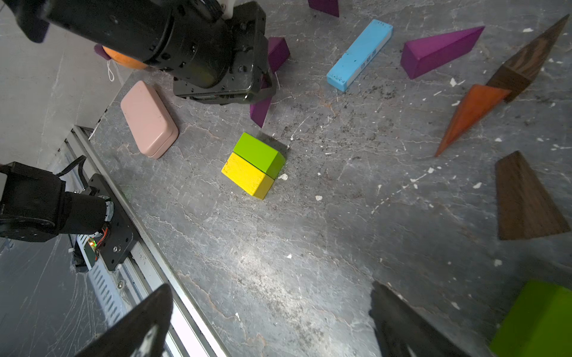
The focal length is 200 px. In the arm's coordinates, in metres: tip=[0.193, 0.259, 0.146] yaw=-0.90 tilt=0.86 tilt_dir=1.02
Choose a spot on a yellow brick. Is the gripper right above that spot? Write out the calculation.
Yellow brick: at (246, 175)
Going straight down, the gripper lands at: (323, 270)
Error right in the image ≈ -0.081 m
Error up in the image ≈ 0.099 m
Image right, in the arm's axes = (cos(yaw), sin(yaw)) = (cos(-0.90), sin(-0.90)) = (0.622, -0.783)
Image up, in the arm's axes = (-sin(yaw), cos(yaw)) = (0.783, 0.622)
Move = error right × image right + error up × image up = -0.081 × (0.622, -0.783) + 0.099 × (0.783, 0.622) = (0.027, 0.125) m
New position = tip + move = (0.193, 0.259) + (0.027, 0.125) = (0.220, 0.384) m
Distance to move = √(0.027² + 0.125²) = 0.128 m
Lined up (within 0.02 m)? 0.128 ≥ 0.02, so no
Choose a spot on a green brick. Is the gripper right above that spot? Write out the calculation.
Green brick: at (258, 153)
Going straight down, the gripper lands at: (323, 270)
Error right in the image ≈ -0.065 m
Error up in the image ≈ 0.124 m
Image right, in the arm's axes = (cos(yaw), sin(yaw)) = (cos(-0.90), sin(-0.90)) = (0.622, -0.783)
Image up, in the arm's axes = (-sin(yaw), cos(yaw)) = (0.783, 0.622)
Move = error right × image right + error up × image up = -0.065 × (0.622, -0.783) + 0.124 × (0.783, 0.622) = (0.057, 0.128) m
New position = tip + move = (0.193, 0.259) + (0.057, 0.128) = (0.250, 0.387) m
Distance to move = √(0.057² + 0.128²) = 0.140 m
Lined up (within 0.02 m)? 0.140 ≥ 0.02, so no
